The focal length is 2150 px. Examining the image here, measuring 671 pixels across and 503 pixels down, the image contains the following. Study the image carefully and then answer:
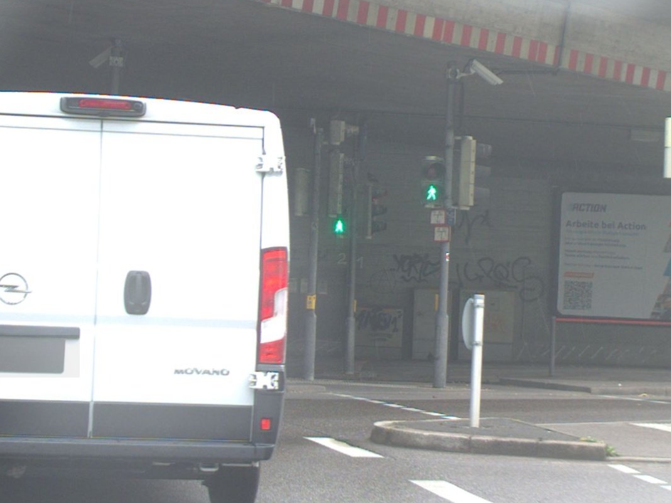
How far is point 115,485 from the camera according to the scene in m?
11.4

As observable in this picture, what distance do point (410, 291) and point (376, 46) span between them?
1902cm

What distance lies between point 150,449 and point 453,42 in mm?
15225

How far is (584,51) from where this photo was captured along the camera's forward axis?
27.2 metres

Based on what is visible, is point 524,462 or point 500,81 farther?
point 500,81

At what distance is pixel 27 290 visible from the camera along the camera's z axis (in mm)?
10419

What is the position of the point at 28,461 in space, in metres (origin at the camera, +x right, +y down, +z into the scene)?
(-1.48, 1.01, 10.33)

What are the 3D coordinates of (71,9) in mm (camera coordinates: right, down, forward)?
(-3005, -2748, 24431)

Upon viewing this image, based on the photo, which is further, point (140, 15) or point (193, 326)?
point (140, 15)

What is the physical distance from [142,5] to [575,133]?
51.3 ft

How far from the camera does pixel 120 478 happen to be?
10.6 meters

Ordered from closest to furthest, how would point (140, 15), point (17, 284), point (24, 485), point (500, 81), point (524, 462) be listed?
1. point (17, 284)
2. point (24, 485)
3. point (524, 462)
4. point (140, 15)
5. point (500, 81)

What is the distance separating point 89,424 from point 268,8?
13.1 m

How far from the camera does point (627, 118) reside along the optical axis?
34113mm

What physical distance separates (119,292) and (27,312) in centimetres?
46

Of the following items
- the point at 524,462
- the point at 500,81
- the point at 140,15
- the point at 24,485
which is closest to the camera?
the point at 24,485

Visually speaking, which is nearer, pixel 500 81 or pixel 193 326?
pixel 193 326

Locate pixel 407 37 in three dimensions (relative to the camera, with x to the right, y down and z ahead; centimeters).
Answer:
(83, -246, 2503)

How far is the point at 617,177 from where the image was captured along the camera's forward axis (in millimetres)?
44788

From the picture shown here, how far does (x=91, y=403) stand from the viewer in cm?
1049

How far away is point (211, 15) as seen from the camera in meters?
24.4

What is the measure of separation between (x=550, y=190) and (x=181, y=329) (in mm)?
34713

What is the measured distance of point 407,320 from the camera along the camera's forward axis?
44601 millimetres
